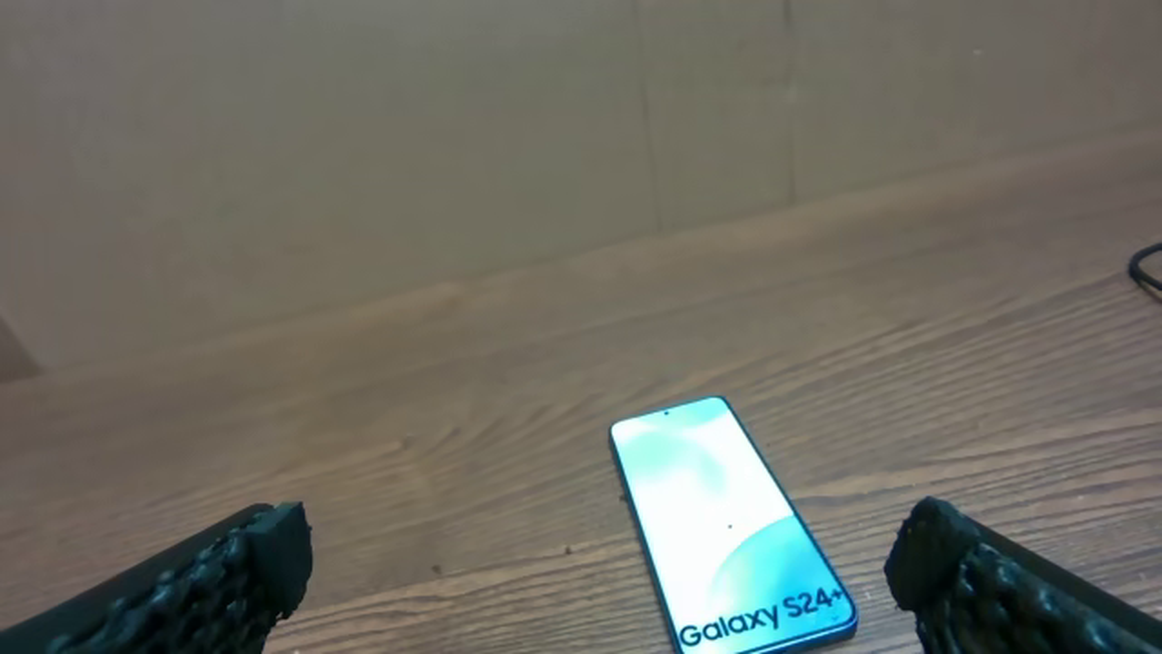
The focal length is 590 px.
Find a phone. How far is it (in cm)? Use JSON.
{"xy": [752, 593], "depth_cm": 24.9}
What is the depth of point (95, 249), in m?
0.56
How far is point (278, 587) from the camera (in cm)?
9.0
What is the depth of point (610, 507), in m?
0.32
